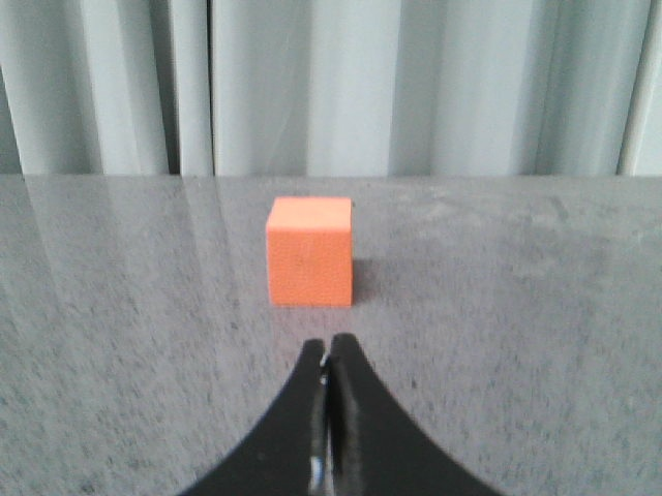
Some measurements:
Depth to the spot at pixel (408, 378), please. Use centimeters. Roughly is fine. I'd estimate 29 centimeters.
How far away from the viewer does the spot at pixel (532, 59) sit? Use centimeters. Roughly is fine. Its depth is about 62 centimeters.
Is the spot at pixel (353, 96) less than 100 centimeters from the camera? Yep.
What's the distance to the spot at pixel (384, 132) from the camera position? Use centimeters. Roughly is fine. It's 66 centimeters away.
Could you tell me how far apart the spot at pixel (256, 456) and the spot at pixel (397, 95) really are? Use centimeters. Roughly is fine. roughly 62 centimeters
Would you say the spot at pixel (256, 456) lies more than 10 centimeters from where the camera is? Nope.
